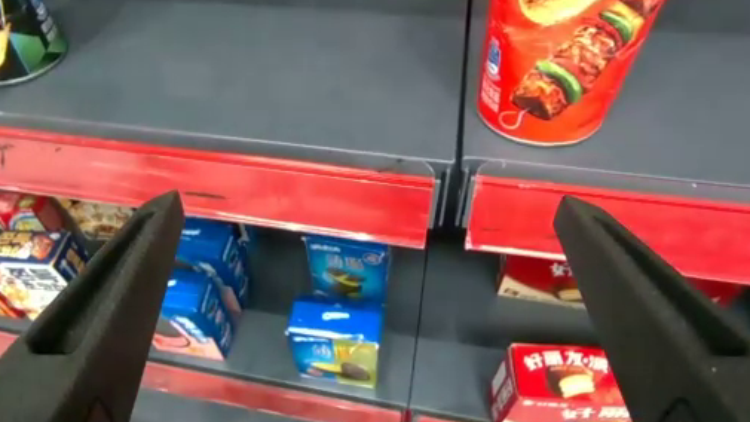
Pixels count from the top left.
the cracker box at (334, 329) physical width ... 94 mm
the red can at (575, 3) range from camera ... 191 mm
